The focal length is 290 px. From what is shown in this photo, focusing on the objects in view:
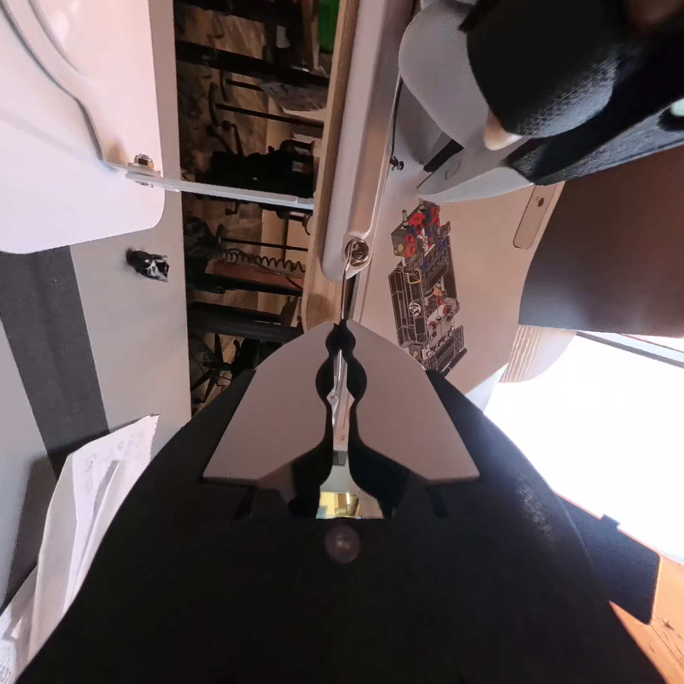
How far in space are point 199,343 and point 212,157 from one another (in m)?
1.25

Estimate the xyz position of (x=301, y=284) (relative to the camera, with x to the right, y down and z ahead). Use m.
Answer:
(-0.267, -0.378, 1.896)

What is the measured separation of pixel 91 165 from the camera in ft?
0.55

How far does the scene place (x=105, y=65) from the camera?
0.542ft

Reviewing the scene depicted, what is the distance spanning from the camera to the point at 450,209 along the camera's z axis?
150 millimetres

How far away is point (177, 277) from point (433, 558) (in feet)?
1.10

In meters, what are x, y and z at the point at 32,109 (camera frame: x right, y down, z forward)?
(-0.143, -0.107, 0.132)

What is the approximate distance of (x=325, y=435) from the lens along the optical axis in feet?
0.24

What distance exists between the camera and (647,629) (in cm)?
105.0

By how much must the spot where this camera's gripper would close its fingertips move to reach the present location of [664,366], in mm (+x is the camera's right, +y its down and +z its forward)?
(277, 29, 102)

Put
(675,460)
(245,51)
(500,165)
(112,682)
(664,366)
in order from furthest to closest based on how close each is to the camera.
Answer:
(245,51)
(675,460)
(664,366)
(500,165)
(112,682)

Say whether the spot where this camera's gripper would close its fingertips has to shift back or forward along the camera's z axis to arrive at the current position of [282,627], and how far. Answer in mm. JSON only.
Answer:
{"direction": "back", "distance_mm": 104}

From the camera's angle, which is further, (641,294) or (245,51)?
(245,51)

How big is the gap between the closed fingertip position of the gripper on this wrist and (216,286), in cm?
185.0

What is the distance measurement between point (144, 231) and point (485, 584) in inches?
11.60

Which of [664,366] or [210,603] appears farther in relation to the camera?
[664,366]

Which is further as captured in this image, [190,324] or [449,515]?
[190,324]

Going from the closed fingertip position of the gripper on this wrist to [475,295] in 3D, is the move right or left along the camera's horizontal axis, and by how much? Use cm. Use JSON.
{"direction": "right", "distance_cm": 8.3}

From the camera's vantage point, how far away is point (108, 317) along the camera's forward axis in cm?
20.6

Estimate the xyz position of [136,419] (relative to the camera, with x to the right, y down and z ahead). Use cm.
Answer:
(-18.6, 7.0, 26.0)

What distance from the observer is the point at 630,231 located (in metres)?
0.22

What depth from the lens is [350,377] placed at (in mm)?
107

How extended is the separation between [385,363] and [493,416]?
37.0 cm

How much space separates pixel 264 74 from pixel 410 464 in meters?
1.87

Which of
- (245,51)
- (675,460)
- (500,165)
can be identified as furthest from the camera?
(245,51)

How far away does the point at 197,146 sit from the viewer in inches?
71.15

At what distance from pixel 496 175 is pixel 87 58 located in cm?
21.6
